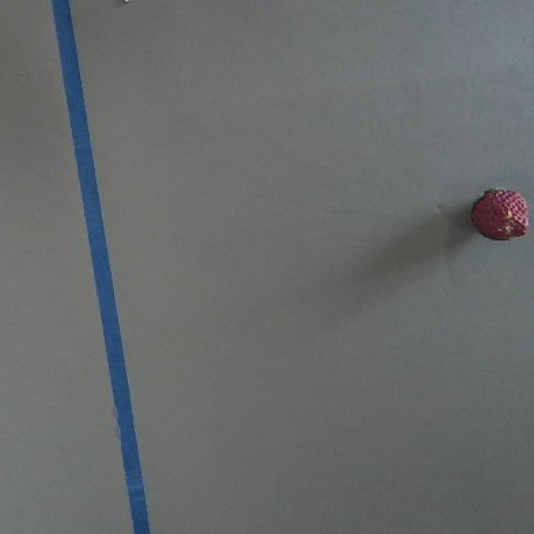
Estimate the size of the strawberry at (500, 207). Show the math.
Physical span: about 2.9 cm
Opposite edges: (500, 189), (500, 239)
Apparent span = 239 - 189 = 50 px
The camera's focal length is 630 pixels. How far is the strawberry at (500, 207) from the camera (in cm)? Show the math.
Distance from the camera = focal length * physical span / apparent span = 630 * 2.9 / 50 = 36.5 cm
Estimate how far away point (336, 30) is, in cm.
37.0
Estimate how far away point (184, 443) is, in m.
0.381
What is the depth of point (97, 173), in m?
0.365
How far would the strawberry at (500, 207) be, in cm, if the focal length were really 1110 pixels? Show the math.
Distance from the camera = focal length * physical span / apparent span = 1110 * 2.9 / 50 = 64.4 cm
